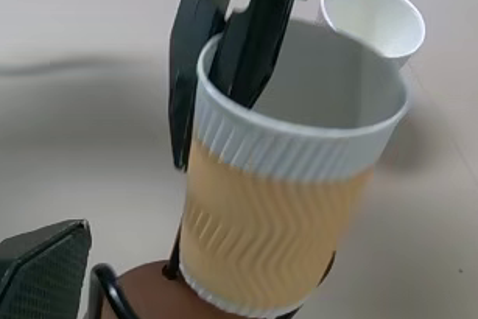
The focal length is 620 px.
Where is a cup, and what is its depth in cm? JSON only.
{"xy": [277, 171], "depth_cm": 17.2}
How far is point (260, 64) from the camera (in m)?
0.193
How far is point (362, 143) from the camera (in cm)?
17.2
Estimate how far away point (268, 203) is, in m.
0.182
